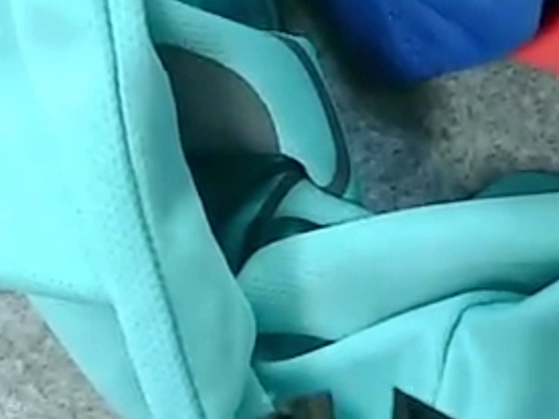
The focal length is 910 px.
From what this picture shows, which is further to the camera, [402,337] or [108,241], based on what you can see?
[402,337]

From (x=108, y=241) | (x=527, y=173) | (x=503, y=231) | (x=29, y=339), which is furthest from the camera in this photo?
(x=29, y=339)

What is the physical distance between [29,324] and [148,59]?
0.111 metres

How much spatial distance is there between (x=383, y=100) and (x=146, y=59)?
0.256 ft

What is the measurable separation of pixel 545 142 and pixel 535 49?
0.033m

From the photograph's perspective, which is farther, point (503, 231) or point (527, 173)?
point (527, 173)

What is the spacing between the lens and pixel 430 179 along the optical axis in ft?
0.663

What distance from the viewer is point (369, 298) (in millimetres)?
169

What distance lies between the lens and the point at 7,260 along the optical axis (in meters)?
0.160

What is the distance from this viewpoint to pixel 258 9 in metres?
0.196

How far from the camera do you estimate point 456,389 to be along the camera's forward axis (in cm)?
16.3

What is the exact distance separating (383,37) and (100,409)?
0.113 m

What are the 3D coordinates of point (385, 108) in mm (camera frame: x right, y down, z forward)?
(24, -23, 204)

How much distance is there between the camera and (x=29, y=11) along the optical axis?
5.61 inches

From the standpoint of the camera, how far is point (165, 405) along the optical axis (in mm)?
149

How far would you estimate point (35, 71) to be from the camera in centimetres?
14.5

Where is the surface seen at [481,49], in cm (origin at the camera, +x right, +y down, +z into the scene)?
(3.6, -2.9, 16.4)

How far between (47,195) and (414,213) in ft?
0.210

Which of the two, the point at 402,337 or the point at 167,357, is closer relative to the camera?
the point at 167,357

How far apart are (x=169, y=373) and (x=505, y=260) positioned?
0.064 m

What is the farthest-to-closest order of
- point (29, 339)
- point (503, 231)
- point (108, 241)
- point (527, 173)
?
point (29, 339), point (527, 173), point (503, 231), point (108, 241)

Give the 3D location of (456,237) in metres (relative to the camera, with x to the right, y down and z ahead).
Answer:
(0.033, 0.005, 0.166)

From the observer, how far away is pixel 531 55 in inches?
6.67
